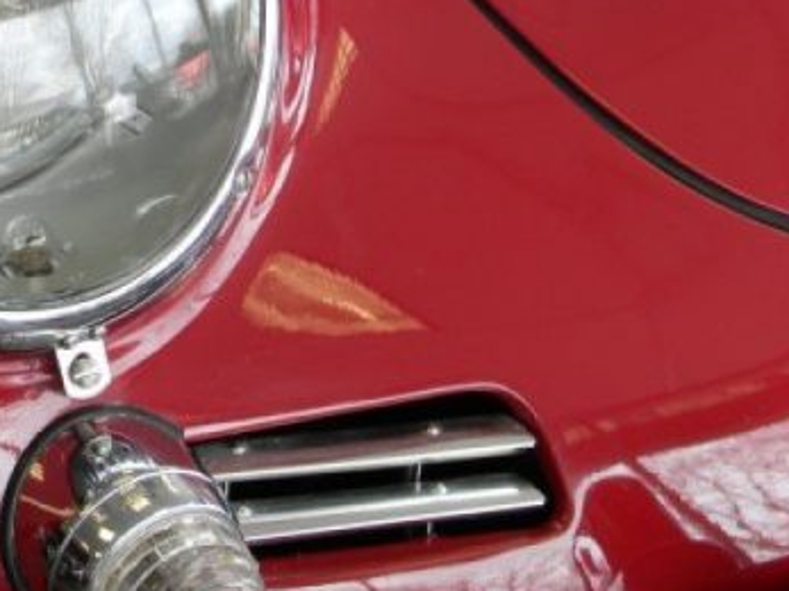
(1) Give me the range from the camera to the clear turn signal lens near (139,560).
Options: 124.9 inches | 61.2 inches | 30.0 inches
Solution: 30.0 inches
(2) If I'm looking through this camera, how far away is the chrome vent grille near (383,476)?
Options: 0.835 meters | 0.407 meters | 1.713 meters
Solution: 0.835 meters
